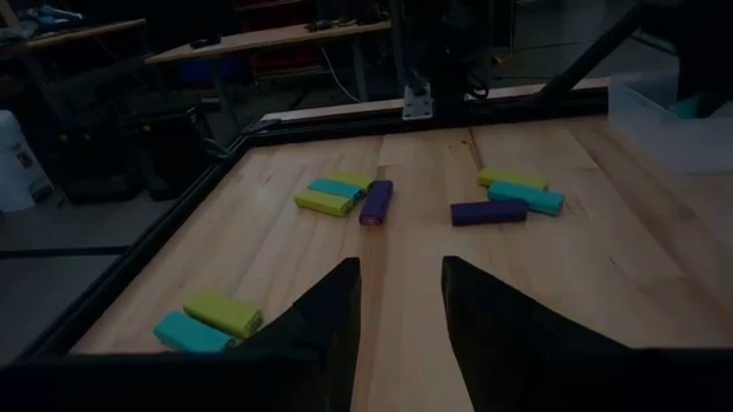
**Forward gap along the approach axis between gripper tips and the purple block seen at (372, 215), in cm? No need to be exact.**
Around 29 centimeters

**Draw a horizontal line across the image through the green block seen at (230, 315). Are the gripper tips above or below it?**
Above

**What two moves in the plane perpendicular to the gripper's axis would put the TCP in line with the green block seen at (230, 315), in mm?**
129 millimeters to the left, 137 millimeters down

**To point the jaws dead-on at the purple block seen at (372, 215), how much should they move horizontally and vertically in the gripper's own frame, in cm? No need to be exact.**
1 centimeter to the left, 9 centimeters down

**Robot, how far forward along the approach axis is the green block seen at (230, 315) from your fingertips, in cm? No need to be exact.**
Around 17 centimeters

